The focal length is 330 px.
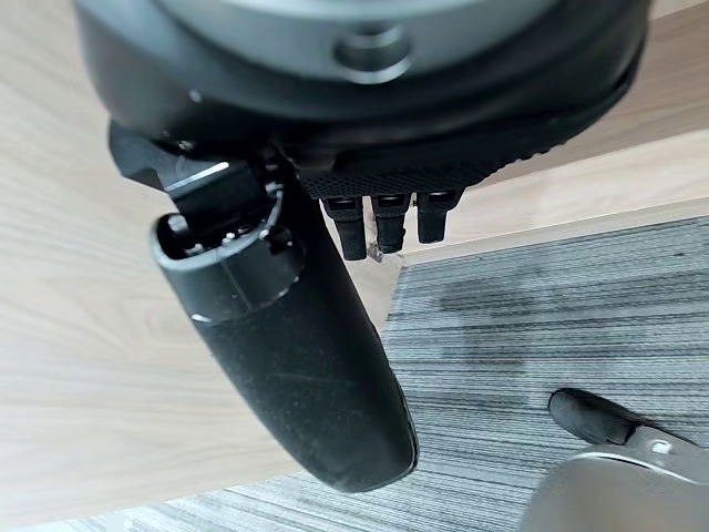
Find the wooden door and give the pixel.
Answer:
(89, 288)

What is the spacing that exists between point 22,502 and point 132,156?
412mm

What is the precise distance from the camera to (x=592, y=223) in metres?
0.556

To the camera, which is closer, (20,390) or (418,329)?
(20,390)

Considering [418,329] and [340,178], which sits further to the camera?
[418,329]

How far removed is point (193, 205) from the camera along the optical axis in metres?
0.061

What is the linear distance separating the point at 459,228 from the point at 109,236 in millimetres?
559

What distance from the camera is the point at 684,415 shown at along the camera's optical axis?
0.470m

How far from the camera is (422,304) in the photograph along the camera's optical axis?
2.396 feet

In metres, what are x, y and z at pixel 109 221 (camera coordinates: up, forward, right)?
(0.052, 0.311, -0.226)

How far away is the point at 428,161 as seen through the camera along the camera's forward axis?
0.230 feet

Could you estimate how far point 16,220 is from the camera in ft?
0.863

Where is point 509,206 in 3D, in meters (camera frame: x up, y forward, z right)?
(0.130, 0.612, 0.290)

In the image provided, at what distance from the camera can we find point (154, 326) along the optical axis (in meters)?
0.357

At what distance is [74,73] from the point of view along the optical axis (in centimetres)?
27.6

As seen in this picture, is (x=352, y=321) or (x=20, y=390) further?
(x=20, y=390)

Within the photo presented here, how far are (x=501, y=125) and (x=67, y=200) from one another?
356 millimetres
